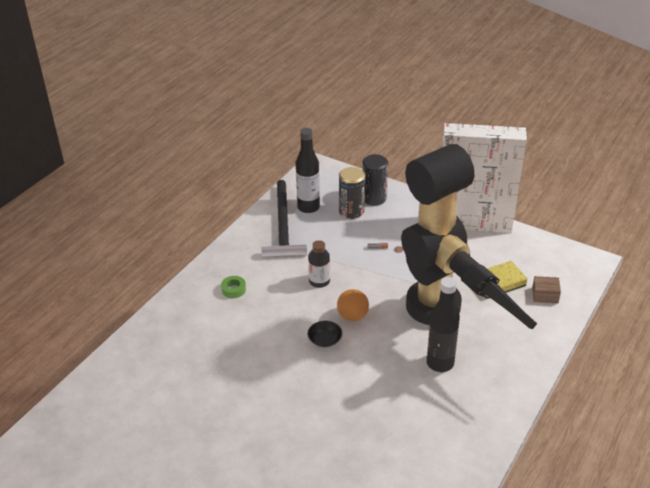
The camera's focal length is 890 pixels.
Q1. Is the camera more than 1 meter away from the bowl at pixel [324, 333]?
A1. yes

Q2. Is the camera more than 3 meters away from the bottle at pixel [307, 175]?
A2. no

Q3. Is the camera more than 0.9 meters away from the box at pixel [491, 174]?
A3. yes

